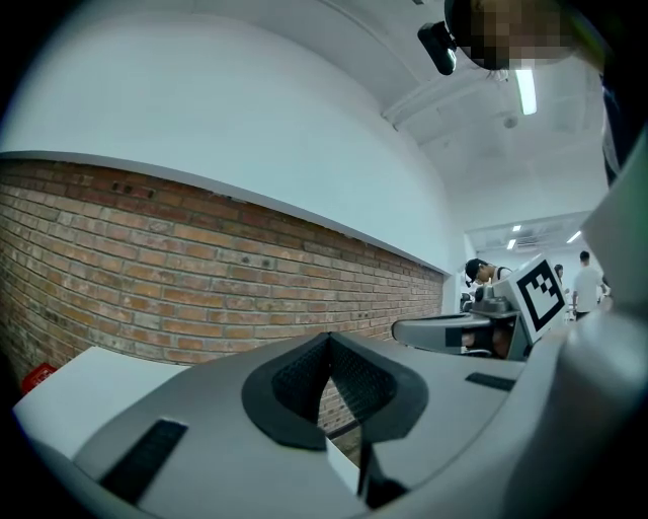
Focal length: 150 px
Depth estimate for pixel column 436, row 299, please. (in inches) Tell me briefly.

69.9 inches.

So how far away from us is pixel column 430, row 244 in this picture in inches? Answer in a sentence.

It's about 52.8 inches away.

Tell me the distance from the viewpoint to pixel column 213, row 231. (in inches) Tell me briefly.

19.9 inches from the camera.

